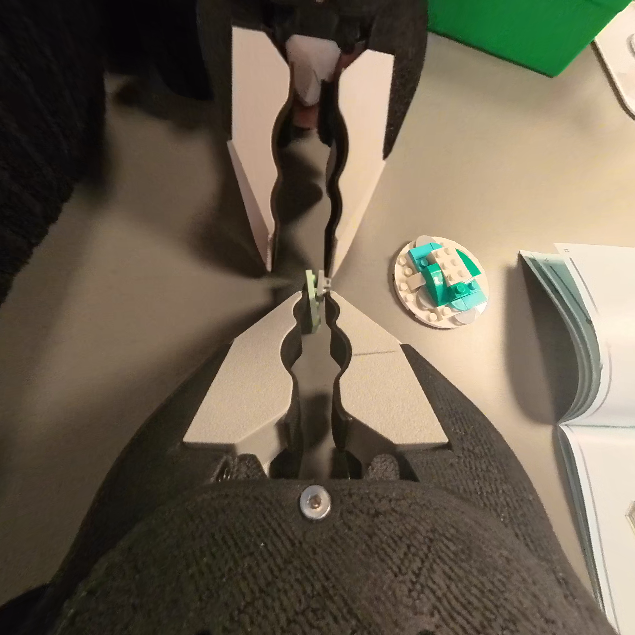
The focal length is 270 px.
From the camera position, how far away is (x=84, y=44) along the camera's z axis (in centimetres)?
13.6

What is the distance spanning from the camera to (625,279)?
0.16m

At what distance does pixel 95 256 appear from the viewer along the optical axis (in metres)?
0.15

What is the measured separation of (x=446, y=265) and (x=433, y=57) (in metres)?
0.24

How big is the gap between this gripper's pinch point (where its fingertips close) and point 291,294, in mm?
17

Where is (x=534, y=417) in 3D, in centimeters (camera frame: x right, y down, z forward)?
(12.7, 5.9, 15.6)

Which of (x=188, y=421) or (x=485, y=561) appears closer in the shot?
(x=485, y=561)

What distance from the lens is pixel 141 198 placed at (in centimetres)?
16.5

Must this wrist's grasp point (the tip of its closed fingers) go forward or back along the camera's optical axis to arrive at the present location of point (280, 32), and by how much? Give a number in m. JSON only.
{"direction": "back", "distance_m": 0.039}

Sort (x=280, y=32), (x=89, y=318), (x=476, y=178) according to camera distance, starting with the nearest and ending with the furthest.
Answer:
(x=280, y=32), (x=89, y=318), (x=476, y=178)

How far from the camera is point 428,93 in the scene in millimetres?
234

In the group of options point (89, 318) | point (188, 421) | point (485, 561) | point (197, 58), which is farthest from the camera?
point (197, 58)

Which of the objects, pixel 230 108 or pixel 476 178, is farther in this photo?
pixel 476 178

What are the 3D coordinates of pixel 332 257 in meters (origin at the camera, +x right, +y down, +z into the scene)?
(0.008, -0.033, 0.147)

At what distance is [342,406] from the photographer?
0.07 metres

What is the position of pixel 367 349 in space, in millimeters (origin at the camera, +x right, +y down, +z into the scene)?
(18, 11, 94)

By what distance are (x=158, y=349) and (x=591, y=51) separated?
51.7cm

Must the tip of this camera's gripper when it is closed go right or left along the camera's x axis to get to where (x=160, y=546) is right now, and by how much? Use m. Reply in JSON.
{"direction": "left", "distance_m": 0.026}

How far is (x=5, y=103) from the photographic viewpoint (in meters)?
0.10

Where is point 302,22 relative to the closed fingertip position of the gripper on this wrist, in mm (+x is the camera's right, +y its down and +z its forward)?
(-6, -114, -38)

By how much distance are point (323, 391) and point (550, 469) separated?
134 millimetres

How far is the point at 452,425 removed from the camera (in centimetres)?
6.8

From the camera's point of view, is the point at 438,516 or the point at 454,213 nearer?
the point at 438,516

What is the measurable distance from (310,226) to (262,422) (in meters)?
0.14

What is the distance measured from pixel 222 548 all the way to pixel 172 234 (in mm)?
163

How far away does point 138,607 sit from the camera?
39 millimetres

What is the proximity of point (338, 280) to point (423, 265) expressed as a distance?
53 millimetres
